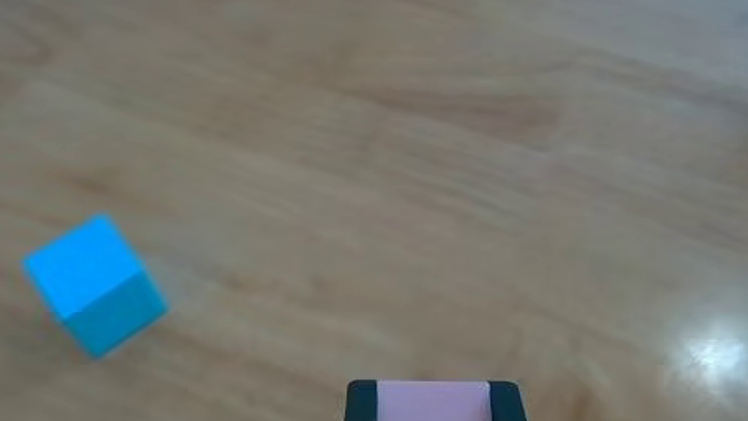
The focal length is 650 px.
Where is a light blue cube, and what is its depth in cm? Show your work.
Location: (96, 286)
Opposite edges: (63, 236), (129, 336)
Span in pixels = sqrt((129 - 63)^2 + (336 - 236)^2) = 120 px
Physical span ≈ 4.1 cm
Depth = focal length * physical span / span in pixels = 650 * 4.1 / 120 = 22.2 cm
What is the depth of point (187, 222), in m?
0.26
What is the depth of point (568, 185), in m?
0.27
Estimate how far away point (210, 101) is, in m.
0.30
